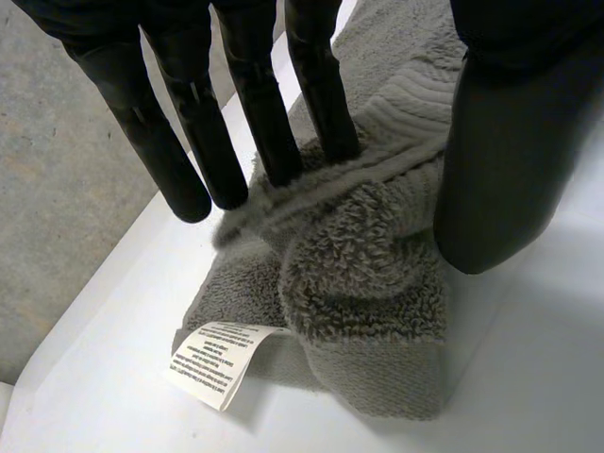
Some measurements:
The 3D distance between the spot at x=33, y=228 and the spot at x=45, y=88 comes to 18.6 centimetres.
Between the spot at x=91, y=92 and the spot at x=80, y=324, the object deeper in the scene is the spot at x=91, y=92.
Between the spot at x=22, y=412 and the spot at x=12, y=262, the one that lies farther from the camera is the spot at x=12, y=262.
Of the two, the spot at x=45, y=88 and the spot at x=44, y=377, the farther is the spot at x=45, y=88.
The distance from the camera to the spot at x=33, y=228 comes out to 49.6 centimetres.
